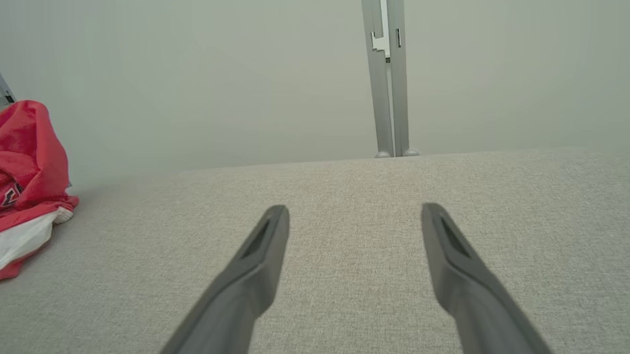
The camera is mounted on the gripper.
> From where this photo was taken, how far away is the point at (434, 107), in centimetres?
70.5 centimetres
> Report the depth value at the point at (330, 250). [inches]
12.2 inches
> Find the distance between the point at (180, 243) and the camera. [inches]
14.5 inches
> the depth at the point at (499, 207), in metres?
0.320 metres
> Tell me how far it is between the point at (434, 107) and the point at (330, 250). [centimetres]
51.3 centimetres
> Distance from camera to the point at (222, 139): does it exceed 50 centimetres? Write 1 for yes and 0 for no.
1
